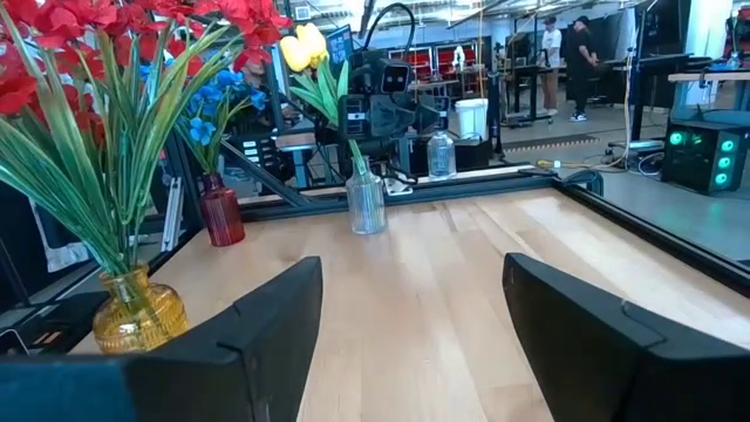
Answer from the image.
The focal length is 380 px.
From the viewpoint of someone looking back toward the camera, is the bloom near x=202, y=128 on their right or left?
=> right
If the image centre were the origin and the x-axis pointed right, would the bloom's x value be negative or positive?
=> negative
